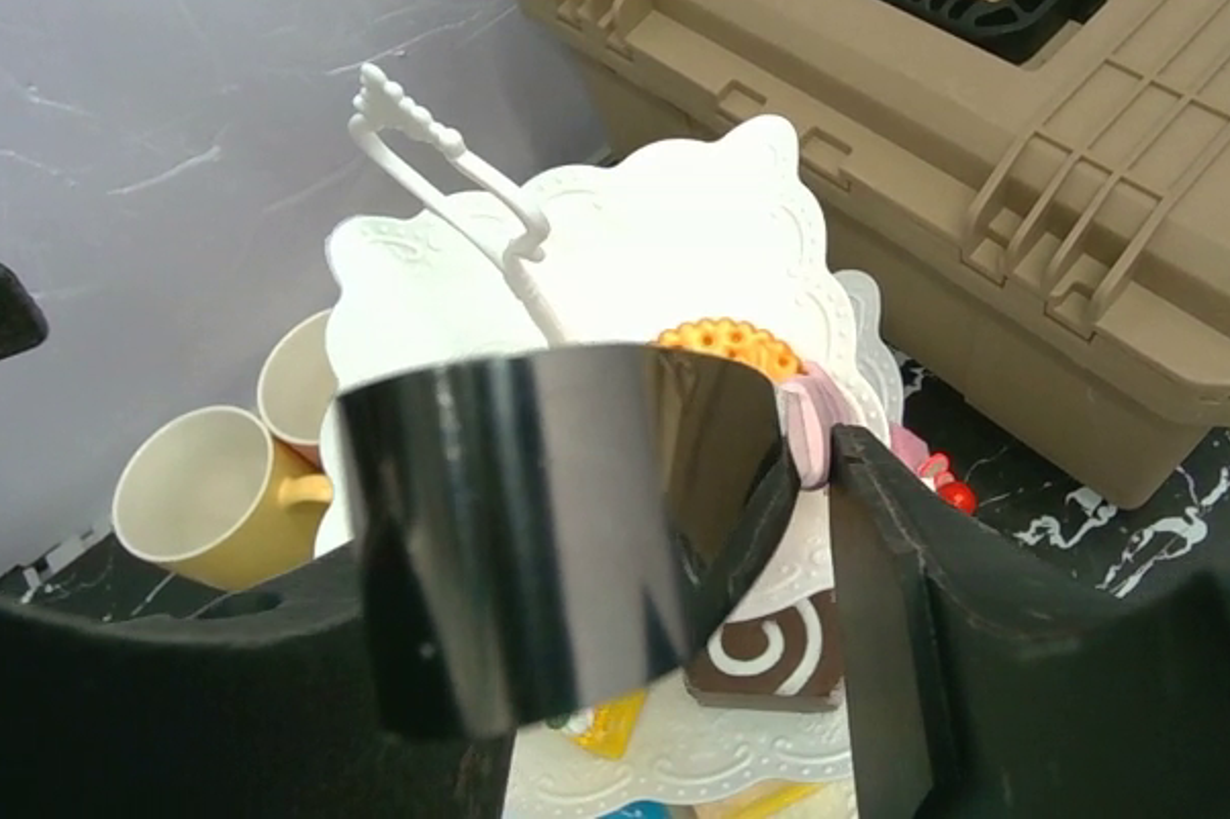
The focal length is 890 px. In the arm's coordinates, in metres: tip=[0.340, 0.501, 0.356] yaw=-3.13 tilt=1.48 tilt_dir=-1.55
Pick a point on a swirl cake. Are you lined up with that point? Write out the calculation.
Swirl cake: at (765, 648)
Where the gripper would land if lowered straight down: (750, 578)
Error right in the picture ≈ -0.009 m
Error up in the picture ≈ 0.012 m (measured parallel to the ground, though from here the point appears below the landing spot)
Picture right, in the arm's axes = (cos(yaw), sin(yaw)) = (cos(-3.13), sin(-3.13)) = (-1.000, -0.012)
Picture up, in the arm's axes = (-sin(yaw), cos(yaw)) = (0.012, -1.000)
Move = error right * picture right + error up * picture up = -0.009 * (-1.000, -0.012) + 0.012 * (0.012, -1.000) = (0.009, -0.012) m
Target = tip + move = (0.340, 0.501) + (0.009, -0.012) = (0.349, 0.489) m
Distance to move = sqrt(0.009^2 + (-0.012)^2) = 0.015 m
Lined up (within 0.02 m)? 0.015 < 0.02, so yes
